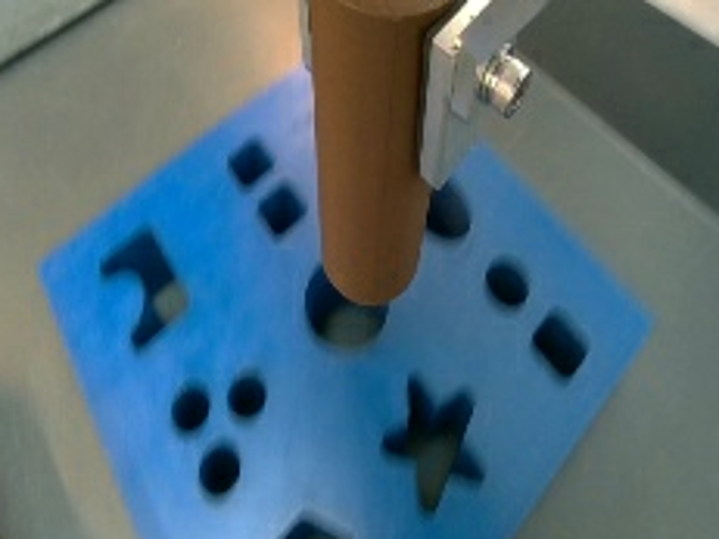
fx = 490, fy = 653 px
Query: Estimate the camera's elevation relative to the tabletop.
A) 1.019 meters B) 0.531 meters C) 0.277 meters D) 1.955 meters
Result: C) 0.277 meters
